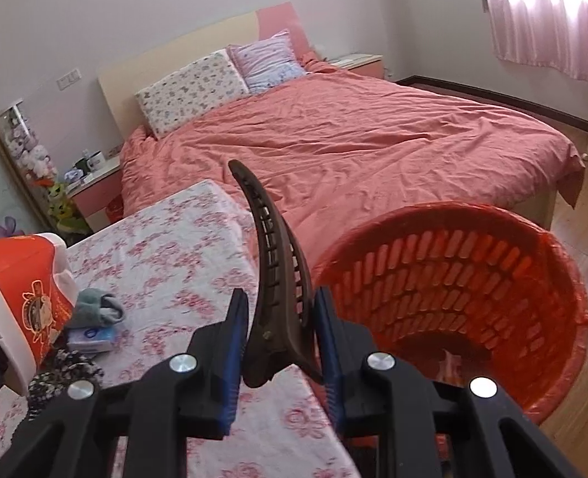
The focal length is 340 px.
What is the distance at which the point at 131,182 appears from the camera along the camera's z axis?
147.1cm

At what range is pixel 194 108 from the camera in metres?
1.95

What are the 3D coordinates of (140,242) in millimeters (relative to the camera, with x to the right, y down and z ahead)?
(-232, 7, 480)

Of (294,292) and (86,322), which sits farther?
(86,322)

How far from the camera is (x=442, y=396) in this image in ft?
0.24

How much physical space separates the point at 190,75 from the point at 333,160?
1.40m

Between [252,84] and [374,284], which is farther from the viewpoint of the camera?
[252,84]

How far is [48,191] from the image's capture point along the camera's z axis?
1.87 metres

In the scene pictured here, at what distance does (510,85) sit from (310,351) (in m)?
2.80

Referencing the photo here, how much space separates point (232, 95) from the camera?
2.00 meters

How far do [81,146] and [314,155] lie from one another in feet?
6.02

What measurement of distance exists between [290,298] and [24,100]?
8.570 feet

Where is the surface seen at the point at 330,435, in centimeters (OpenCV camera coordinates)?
(2.6, 13.6, 20.7)

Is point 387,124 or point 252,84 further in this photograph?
point 252,84

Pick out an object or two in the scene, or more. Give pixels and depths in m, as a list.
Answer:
- brown hair clip (277, 282): 0.114 m
- tissue pack (92, 338): 0.304 m
- orange basket (456, 294): 0.424 m
- bed (340, 139): 1.197 m

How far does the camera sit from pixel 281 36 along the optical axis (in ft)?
6.98

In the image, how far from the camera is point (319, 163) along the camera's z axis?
1077 millimetres

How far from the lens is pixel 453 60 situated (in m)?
2.38
